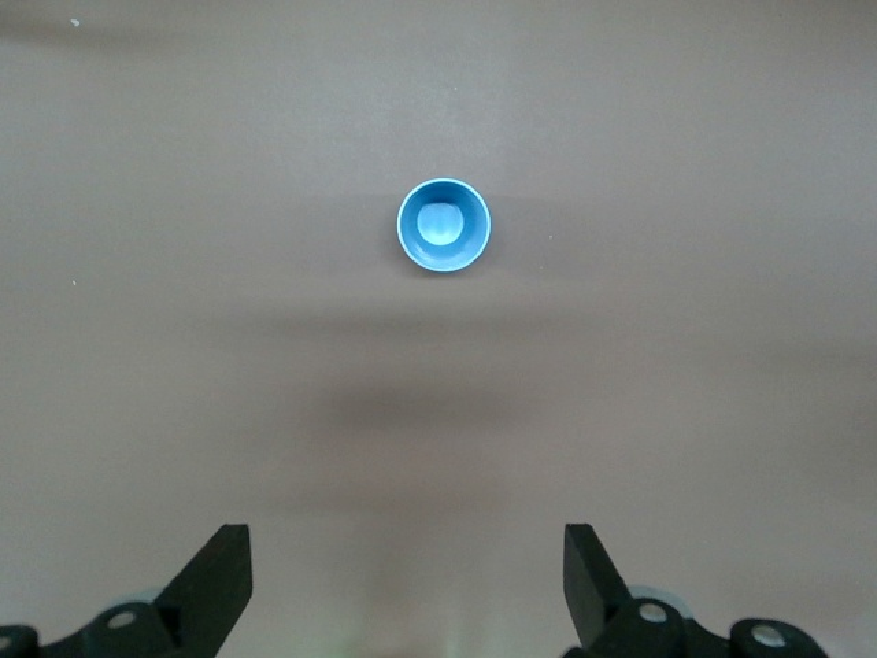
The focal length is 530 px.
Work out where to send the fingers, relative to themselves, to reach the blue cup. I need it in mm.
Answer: 10 millimeters to the right, 141 millimeters up and 404 millimeters forward.
